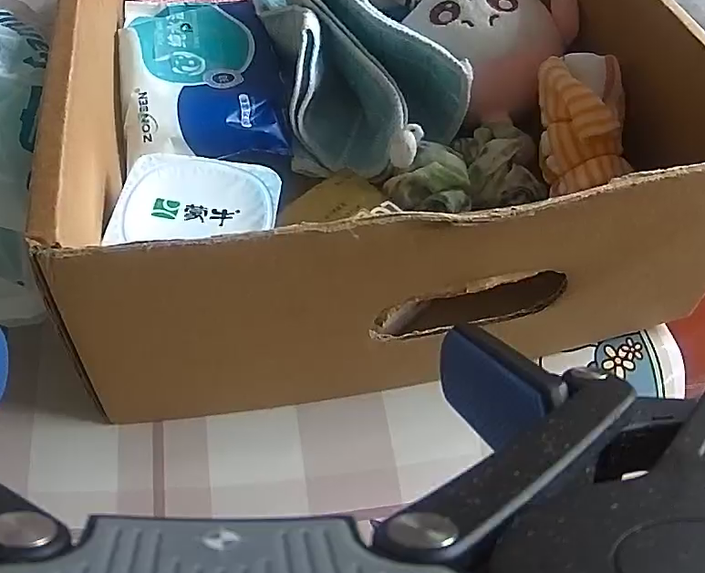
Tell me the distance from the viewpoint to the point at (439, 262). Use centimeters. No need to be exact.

Its depth is about 22cm.

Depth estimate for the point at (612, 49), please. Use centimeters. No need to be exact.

34cm or so.

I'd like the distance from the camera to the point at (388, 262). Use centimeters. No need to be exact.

21cm.

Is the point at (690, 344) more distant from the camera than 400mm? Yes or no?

Yes

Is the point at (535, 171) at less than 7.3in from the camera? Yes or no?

No

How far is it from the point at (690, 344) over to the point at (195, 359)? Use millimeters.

It comes to 414mm.

